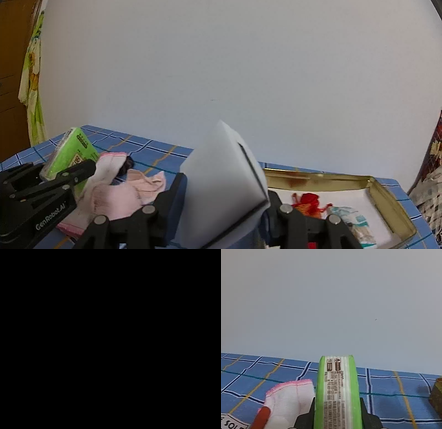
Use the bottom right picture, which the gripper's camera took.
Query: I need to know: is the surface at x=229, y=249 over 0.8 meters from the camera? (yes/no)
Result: No
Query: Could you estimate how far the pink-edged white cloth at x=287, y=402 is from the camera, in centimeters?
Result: 22.0 centimeters
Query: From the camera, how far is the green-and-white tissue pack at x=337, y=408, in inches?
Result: 2.9 inches
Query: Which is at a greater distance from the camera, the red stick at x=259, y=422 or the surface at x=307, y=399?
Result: The surface at x=307, y=399
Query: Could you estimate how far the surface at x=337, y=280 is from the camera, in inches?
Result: 14.8 inches
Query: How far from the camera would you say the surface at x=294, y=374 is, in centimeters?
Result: 36.6 centimeters
